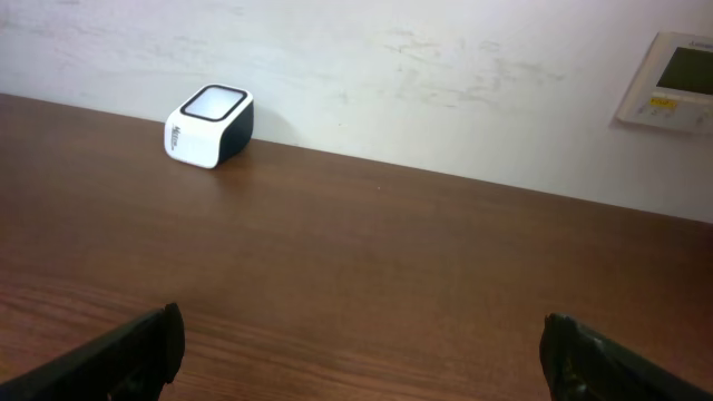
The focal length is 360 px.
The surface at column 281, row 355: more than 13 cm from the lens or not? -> yes
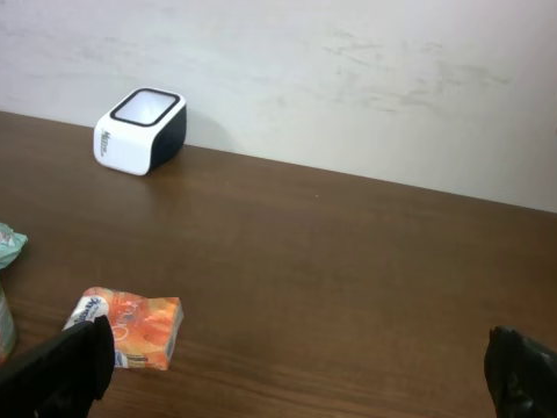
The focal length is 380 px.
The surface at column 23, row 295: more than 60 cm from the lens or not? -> no
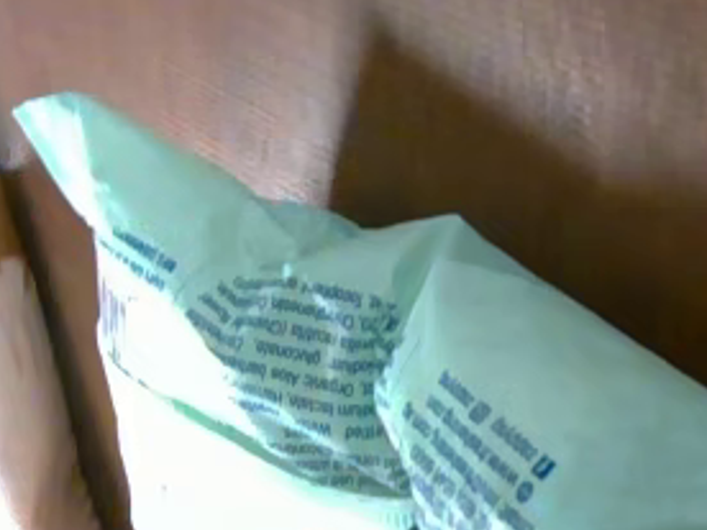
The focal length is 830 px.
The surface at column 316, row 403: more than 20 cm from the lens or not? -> no
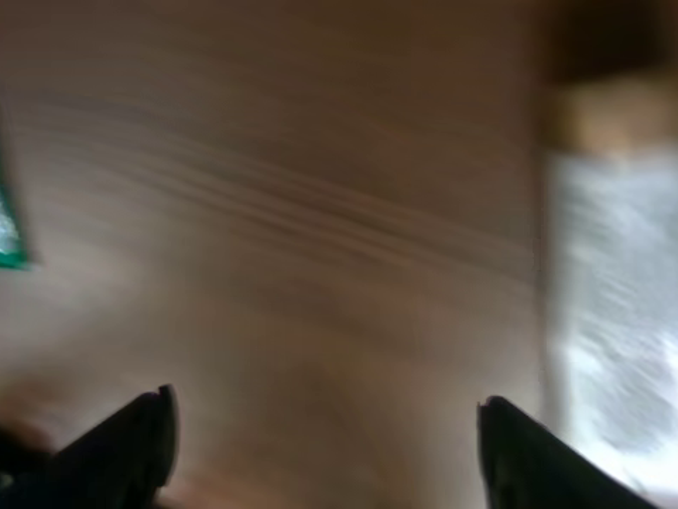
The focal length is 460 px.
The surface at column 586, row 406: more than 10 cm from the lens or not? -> yes
